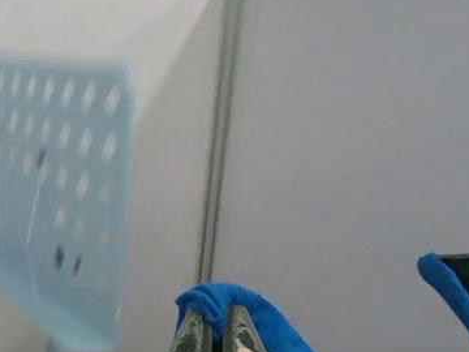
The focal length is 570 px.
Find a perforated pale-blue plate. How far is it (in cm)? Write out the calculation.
Pixel: (42, 222)
Opposite edges: (34, 318), (55, 58)
Span in pixels = sqrt((55 - 34)**2 + (318 - 58)**2) = 261 px
Actual span ~ 27.0 cm
Distance from the camera = focal length * actual span / span in pixels = 570 * 27.0 / 261 = 59.0 cm
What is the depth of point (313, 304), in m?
1.081
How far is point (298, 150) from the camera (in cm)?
103.9
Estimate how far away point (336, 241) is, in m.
1.025
